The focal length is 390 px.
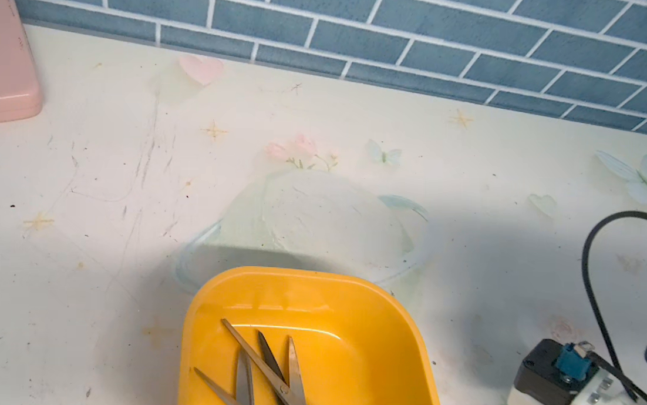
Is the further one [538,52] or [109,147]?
[538,52]

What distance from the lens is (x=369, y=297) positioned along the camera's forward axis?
0.975 feet

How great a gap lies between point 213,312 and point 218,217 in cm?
10.2

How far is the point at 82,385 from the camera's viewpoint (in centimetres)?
23.4

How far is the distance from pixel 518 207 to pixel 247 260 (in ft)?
1.078

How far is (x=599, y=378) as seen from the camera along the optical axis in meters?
0.269

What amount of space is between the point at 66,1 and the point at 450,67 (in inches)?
19.07

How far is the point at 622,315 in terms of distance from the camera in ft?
1.553

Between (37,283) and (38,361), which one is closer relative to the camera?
(38,361)

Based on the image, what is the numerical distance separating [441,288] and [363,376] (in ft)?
0.416

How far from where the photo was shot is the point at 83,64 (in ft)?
1.306

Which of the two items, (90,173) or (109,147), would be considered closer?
(90,173)

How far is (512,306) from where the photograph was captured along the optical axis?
425 millimetres

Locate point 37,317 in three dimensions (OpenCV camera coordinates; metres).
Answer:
(-0.211, 0.078, 0.245)

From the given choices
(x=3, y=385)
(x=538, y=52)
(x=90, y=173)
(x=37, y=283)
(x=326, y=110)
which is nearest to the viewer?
(x=3, y=385)

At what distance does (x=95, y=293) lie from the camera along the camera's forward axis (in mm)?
272

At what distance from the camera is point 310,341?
318mm

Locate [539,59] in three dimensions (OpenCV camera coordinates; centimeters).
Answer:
(25.6, -16.2, 60.4)

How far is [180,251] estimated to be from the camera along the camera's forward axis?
0.320m

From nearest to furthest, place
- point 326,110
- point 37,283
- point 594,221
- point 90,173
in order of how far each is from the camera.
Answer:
point 37,283
point 90,173
point 326,110
point 594,221

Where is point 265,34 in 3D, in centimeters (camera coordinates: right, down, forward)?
(-7.8, -19.2, 50.9)

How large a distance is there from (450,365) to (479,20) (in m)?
0.380

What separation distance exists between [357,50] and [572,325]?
1.201ft
